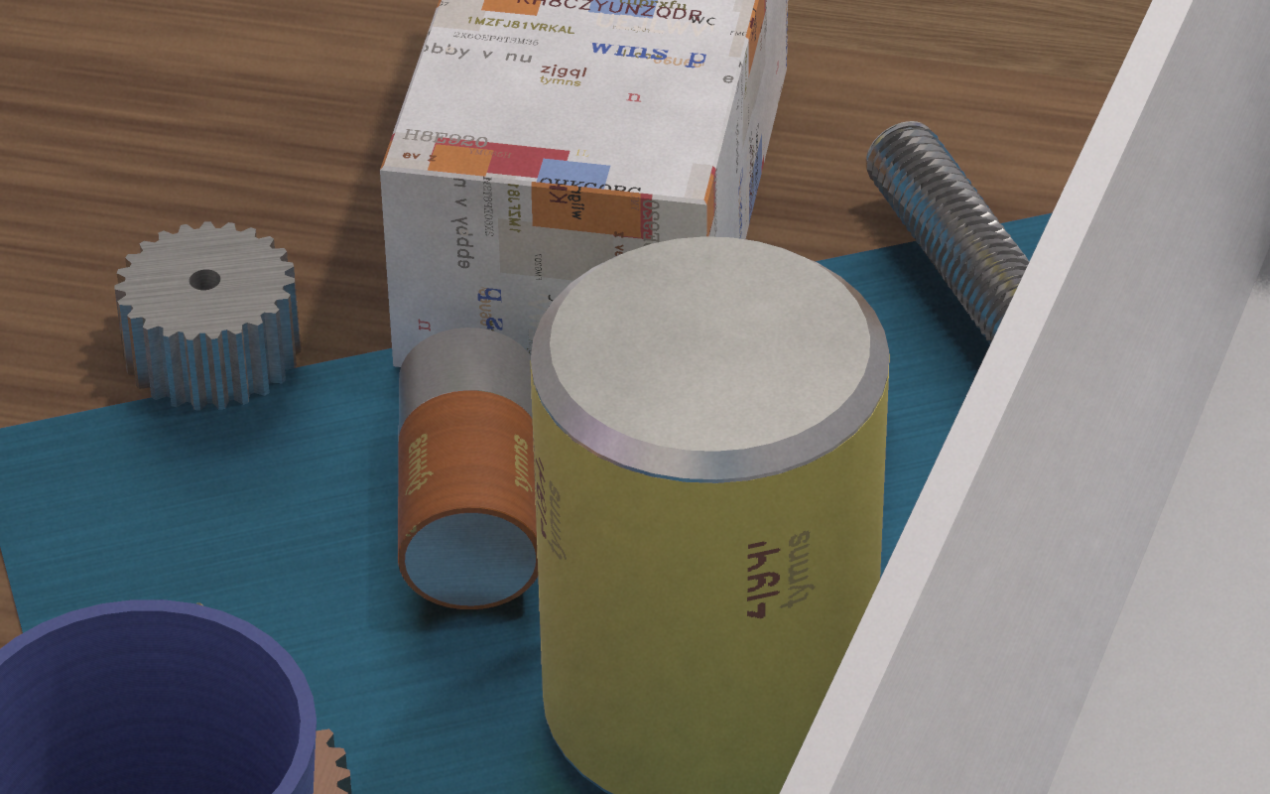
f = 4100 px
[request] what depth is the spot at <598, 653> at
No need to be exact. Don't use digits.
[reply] Eighty-six centimetres.
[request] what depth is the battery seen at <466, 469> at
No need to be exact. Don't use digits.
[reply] Ninety-three centimetres.
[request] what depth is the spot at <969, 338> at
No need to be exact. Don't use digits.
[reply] One hundred one centimetres.
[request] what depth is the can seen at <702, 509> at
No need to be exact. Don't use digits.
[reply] Eighty-two centimetres.
